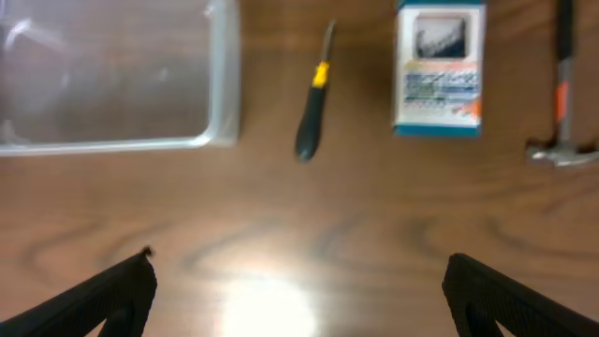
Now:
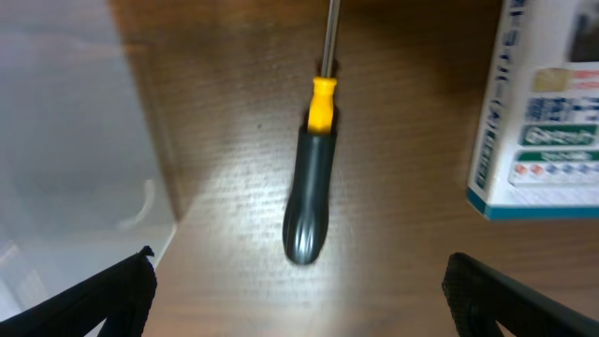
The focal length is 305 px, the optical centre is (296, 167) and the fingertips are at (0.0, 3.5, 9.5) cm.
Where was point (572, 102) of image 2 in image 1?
[421, 76]
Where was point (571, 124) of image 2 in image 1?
[423, 85]
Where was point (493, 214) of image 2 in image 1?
[401, 130]
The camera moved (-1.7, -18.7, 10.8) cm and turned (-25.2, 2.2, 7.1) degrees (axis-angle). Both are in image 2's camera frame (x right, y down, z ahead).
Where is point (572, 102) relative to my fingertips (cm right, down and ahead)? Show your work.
Match in image 1: (421, 76)
Lens distortion: small
Corrected for the turn = (421, 76) rotated by (25.2, -2.2, -7.1) degrees = (417, -123)
Shift in y = -123 - 102 = -225 px
Pixels from centre = -123 - 167 = -290 px
Depth = (focal length · move down - pixels from centre · move ahead) / shift = (305 · (-18.7) - (-290) · 10.8) / (-225) = (-5703.5 - (-3132)) / (-225) = -2571.5 / (-225) = 11.4 cm
Right of the camera = (x - centre x) · depth / focal length = (572 - 296) · 11.4 / 305 = 10.3 cm
Down from the camera = (y - centre y) · depth / focal length = (102 - 167) · 11.4 / 305 = -2.4 cm
Offset = (right, down, depth) - fingertips = (10.3, -2.4, 11.4) - (0.0, 3.5, 9.5) = (10.3, -5.9, 1.9) cm
Between the fingers? no
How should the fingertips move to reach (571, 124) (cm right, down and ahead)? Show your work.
Match in image 1: (423, 85)
Lens distortion: small
Corrected for the turn = (423, 85) rotated by (25.2, -2.2, -7.1) degrees = (419, -108)
Shift in y = -108 - 124 = -232 px
Pixels from centre = -108 - 167 = -275 px
Depth = (focal length · move down - pixels from centre · move ahead) / shift = (305 · (-18.7) - (-275) · 10.8) / (-232) = (-5703.5 - (-2970)) / (-232) = -2733.5 / (-232) = 11.8 cm
Right of the camera ≈ 10.8 cm
Down from the camera ≈ -1.7 cm
Offset = (right, down, depth) - fingertips = (10.8, -1.7, 11.8) - (0.0, 3.5, 9.5) = (10.8, -5.2, 2.3) cm
Between the fingers? no
